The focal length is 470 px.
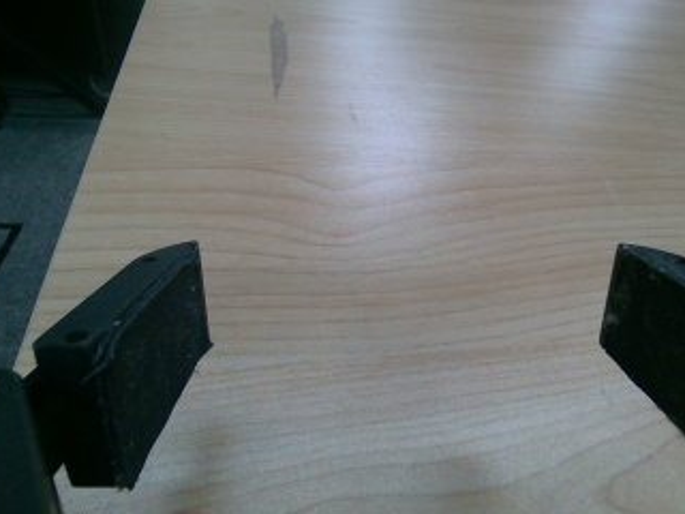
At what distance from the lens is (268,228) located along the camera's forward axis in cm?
19.5

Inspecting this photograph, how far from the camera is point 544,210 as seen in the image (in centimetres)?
21.6

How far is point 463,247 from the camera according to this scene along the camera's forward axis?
0.645ft

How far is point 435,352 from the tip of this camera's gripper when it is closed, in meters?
0.059

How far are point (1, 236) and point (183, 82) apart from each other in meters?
1.096

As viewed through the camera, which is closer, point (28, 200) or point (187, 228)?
point (187, 228)

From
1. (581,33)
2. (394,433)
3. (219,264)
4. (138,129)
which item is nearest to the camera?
(394,433)

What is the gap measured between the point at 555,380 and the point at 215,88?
224 millimetres

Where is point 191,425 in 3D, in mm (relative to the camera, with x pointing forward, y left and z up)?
(140, 45, -50)

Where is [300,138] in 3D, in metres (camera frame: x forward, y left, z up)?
(0.238, 0.021, 0.061)

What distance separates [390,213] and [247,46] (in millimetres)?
168

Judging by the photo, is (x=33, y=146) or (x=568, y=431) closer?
(x=568, y=431)

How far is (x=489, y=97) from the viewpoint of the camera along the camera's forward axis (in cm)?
28.2

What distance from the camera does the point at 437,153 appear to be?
0.240m

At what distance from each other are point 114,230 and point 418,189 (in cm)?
13.2

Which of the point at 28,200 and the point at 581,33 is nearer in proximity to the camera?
the point at 581,33

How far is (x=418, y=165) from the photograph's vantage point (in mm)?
231

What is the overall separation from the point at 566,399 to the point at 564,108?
0.200m

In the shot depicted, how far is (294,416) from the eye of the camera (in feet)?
0.472

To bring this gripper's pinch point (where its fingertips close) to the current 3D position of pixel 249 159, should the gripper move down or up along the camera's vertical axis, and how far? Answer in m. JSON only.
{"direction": "up", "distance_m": 0.054}

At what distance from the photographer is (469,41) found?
0.333 metres

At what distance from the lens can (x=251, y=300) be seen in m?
0.170

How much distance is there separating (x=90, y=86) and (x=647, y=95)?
1479mm

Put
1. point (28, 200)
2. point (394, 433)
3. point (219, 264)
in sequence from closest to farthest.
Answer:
point (394, 433)
point (219, 264)
point (28, 200)

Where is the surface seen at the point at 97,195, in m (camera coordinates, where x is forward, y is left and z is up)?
(0.198, 0.103, 0.026)

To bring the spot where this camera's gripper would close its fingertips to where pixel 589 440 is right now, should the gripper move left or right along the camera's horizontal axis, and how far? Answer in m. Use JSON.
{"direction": "right", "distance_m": 0.066}

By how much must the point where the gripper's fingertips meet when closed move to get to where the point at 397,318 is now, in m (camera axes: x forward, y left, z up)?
(0.057, -0.007, -0.015)
